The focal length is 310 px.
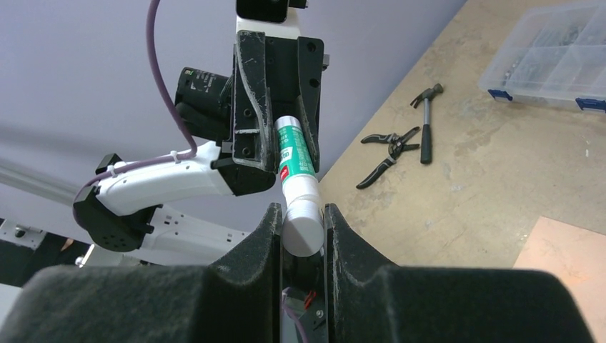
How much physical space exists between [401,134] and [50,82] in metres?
0.716

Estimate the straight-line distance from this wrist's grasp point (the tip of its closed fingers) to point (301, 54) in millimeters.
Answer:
148

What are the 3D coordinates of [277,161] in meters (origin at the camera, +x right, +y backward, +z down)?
(-0.018, -0.179, -0.008)

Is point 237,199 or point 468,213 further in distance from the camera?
point 237,199

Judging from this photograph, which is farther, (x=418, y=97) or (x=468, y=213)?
(x=418, y=97)

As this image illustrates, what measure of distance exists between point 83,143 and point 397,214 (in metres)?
0.695

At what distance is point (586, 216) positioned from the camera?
32.9 cm

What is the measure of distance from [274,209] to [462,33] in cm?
65.8

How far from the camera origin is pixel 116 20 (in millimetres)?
581

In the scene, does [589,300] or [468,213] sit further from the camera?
[468,213]

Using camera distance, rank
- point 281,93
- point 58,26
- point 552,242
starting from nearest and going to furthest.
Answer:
1. point 281,93
2. point 552,242
3. point 58,26

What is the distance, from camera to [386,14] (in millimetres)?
672

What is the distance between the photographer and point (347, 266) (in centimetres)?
7.3

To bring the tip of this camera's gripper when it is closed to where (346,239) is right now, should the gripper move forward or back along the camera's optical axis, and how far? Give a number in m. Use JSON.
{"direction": "back", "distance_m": 0.052}

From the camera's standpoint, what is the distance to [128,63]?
623mm

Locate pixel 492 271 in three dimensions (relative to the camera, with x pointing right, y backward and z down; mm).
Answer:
(20, -34, 10)

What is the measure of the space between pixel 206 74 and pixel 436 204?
384mm

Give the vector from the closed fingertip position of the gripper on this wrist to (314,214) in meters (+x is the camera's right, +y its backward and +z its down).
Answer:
(0.004, 0.023, -0.010)

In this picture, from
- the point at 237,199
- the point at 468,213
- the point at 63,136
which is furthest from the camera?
the point at 237,199

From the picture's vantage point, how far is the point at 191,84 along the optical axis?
1.025 ft

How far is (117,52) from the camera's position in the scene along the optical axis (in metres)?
0.610

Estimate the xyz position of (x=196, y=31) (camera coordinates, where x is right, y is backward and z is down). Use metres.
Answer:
(-0.224, -0.617, -0.288)

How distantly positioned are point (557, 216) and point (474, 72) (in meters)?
0.301

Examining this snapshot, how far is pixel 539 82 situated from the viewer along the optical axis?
0.391 m

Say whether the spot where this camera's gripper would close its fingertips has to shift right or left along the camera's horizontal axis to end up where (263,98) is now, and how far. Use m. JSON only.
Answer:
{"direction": "left", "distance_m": 0.029}

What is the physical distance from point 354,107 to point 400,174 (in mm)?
256

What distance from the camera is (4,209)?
917mm
